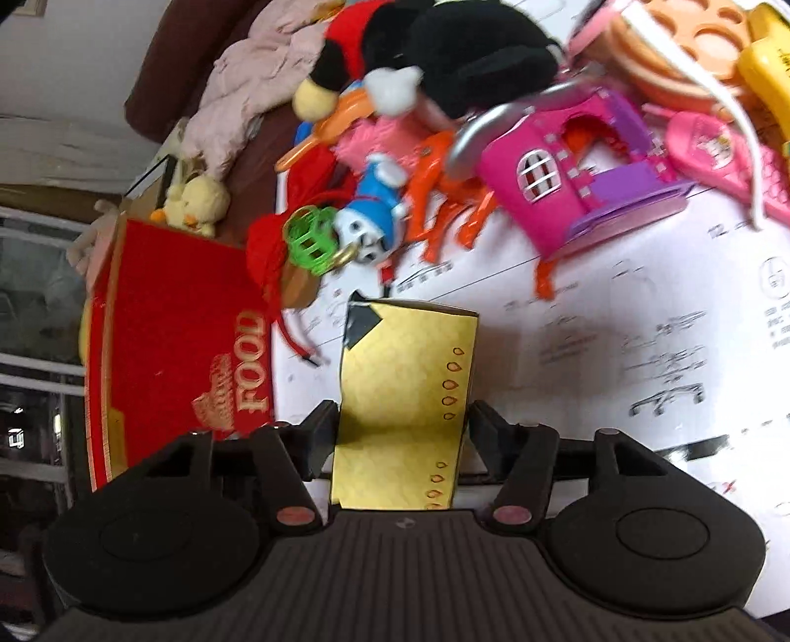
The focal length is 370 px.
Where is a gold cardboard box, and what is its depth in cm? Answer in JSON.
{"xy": [410, 391], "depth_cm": 12.6}
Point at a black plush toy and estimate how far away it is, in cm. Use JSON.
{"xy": [469, 54], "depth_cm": 16.1}
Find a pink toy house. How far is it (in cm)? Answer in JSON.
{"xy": [578, 182], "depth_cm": 13.7}
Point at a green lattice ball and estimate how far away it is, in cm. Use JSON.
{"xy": [310, 242], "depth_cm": 32.5}
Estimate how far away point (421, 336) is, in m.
0.125
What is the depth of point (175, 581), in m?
0.036
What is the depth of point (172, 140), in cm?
79.2
